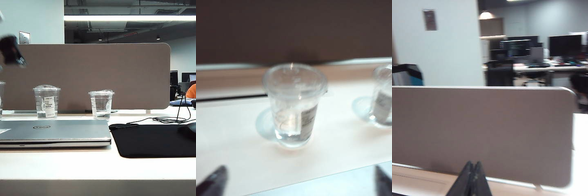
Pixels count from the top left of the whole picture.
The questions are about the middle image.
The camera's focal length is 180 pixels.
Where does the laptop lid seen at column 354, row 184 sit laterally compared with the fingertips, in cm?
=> Right: 6.0cm.
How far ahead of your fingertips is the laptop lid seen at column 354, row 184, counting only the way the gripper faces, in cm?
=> 10.3cm.
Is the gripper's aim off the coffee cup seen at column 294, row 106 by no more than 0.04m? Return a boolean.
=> False
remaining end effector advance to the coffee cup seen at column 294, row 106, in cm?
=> 15.0cm.
